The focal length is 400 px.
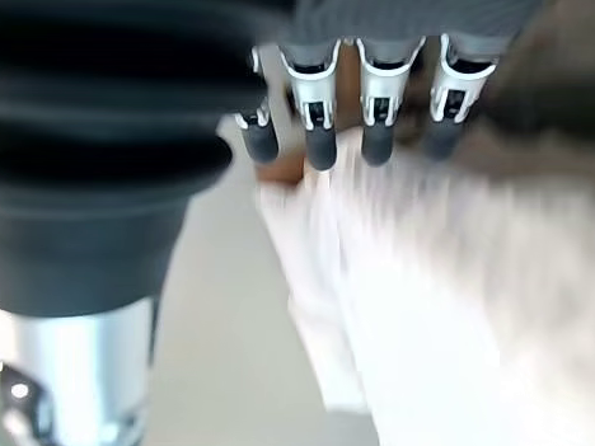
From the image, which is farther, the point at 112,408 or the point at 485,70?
the point at 485,70

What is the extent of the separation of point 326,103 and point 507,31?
0.08 meters

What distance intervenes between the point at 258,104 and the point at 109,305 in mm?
47

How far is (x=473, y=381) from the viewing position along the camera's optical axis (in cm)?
40.6

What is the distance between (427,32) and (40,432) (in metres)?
0.12

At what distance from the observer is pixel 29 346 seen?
77mm

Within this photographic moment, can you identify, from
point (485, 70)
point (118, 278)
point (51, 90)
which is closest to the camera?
point (51, 90)

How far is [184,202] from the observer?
0.07m

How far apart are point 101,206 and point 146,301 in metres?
0.03

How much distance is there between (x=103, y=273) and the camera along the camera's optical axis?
2.87 inches

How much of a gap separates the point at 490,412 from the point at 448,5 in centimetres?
41.4

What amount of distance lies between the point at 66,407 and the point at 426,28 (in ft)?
0.35

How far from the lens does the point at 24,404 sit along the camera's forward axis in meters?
0.08

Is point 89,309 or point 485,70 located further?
point 485,70

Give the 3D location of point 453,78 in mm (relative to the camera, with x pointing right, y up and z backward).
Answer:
(49, 46, -125)

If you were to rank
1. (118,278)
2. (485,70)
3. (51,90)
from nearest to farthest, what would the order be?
(51,90) → (118,278) → (485,70)

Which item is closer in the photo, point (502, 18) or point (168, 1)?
point (168, 1)

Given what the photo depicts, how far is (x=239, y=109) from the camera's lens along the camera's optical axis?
70 millimetres

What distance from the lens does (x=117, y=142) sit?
0.206 ft

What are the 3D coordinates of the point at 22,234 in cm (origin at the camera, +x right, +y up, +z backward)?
(-4.3, -0.2, -6.5)

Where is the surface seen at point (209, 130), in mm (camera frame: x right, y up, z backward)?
(-15, 16, -70)

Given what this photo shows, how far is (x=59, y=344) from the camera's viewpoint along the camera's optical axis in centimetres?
7.7

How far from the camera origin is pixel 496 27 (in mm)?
86
